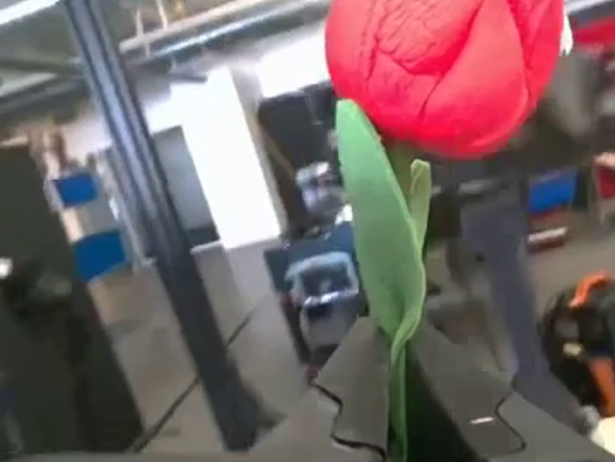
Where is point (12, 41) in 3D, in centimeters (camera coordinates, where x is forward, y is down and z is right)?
(419.0, -137.3, -213.6)

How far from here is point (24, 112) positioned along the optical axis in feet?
15.58

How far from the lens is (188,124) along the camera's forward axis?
5.31m

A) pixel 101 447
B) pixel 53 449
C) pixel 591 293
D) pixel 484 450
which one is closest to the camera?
pixel 484 450

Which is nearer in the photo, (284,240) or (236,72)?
(284,240)

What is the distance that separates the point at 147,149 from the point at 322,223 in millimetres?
2159

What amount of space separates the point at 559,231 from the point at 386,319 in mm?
4134

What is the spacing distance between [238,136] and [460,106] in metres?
5.21

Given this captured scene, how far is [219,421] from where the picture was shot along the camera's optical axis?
26.46 inches

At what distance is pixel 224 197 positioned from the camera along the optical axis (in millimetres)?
5306

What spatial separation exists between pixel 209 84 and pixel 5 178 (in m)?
2.75

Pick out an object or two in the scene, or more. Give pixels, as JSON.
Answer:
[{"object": "stem", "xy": [393, 382]}]

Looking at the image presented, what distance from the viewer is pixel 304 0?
15.666ft

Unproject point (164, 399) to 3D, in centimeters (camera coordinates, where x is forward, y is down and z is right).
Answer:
(344.4, 104.0, -87.2)

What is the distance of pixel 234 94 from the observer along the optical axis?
5.15 metres

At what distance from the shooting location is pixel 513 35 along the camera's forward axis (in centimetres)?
8.6

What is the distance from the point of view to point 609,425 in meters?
0.74

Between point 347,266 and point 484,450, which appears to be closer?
point 484,450
